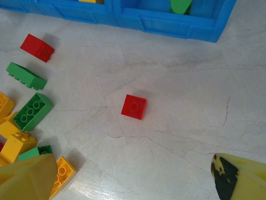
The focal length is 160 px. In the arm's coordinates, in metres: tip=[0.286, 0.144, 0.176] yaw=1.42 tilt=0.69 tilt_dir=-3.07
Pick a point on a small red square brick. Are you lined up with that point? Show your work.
Small red square brick: at (134, 106)
Where the gripper would land, going straight down: (152, 145)
Error right in the picture ≈ -0.023 m
Error up in the picture ≈ 0.057 m
Picture right, in the arm's axes = (cos(yaw), sin(yaw)) = (cos(1.42), sin(1.42)) = (0.150, 0.989)
Picture up, in the arm's axes = (-sin(yaw), cos(yaw)) = (-0.989, 0.150)
Move = error right × picture right + error up × picture up = -0.023 × (0.150, 0.989) + 0.057 × (-0.989, 0.150) = (-0.060, -0.014) m
Target = tip + move = (0.286, 0.144) + (-0.060, -0.014) = (0.226, 0.130) m
Distance to move = √((-0.060)² + (-0.014)²) = 0.062 m
Lined up (within 0.02 m)? 0.062 ≥ 0.02, so no
